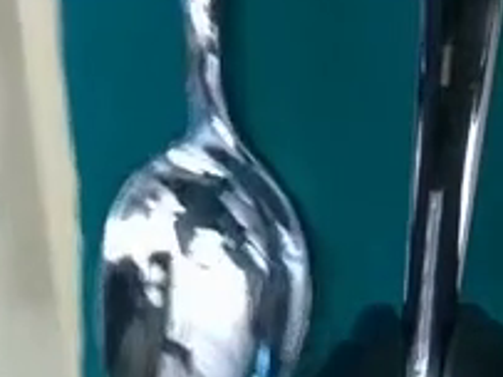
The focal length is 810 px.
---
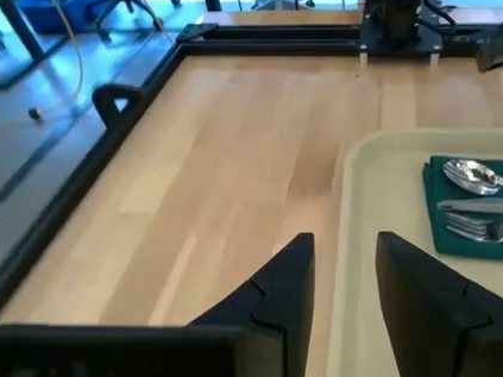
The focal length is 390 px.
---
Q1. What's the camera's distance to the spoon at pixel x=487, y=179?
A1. 0.367 m

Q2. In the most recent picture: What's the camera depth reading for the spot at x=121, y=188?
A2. 0.478 m

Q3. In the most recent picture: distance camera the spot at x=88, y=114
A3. 2.173 m

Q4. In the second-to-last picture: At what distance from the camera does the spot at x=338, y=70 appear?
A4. 0.121 m

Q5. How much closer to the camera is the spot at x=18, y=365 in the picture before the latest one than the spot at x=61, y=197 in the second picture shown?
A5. 0.274 m

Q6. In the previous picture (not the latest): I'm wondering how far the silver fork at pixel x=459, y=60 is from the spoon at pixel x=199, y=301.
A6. 0.062 m

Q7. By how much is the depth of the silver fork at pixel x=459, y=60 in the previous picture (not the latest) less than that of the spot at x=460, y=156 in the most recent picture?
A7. 0.315 m

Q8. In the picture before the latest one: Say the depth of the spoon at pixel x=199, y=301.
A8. 0.134 m

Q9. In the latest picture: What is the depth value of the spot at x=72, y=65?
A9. 2.614 m

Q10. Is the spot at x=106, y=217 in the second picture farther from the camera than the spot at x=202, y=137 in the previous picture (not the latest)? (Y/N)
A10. Y

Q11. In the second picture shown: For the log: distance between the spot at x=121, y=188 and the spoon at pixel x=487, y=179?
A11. 0.408 m

